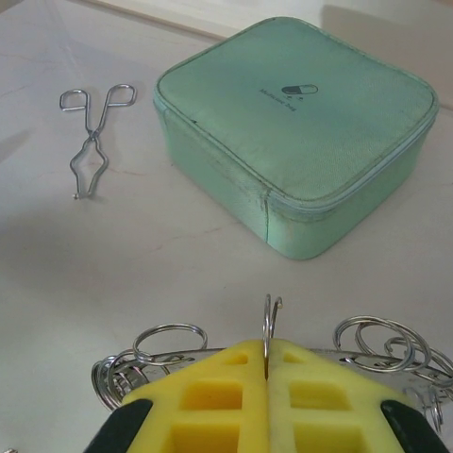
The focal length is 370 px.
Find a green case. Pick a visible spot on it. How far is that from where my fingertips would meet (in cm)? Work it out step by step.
Where the fingertips would meet: at (266, 359), depth ≈ 9.4 cm
Green case: at (297, 129), depth ≈ 35.7 cm
Ahead = object depth - fingertip depth = 35.7 - 9.4 = 26.3 cm
Right of the fingertips ≈ 3.4 cm
Down from the fingertips ≈ -12.7 cm
Total distance = sqrt(ahead^2 + right^2 + down^2) = sqrt(26.3^2 + 3.4^2 + (-12.7)^2) = 29.4 cm
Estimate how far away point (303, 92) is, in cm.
39.4
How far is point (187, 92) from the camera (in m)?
0.391
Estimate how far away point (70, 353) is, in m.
0.330
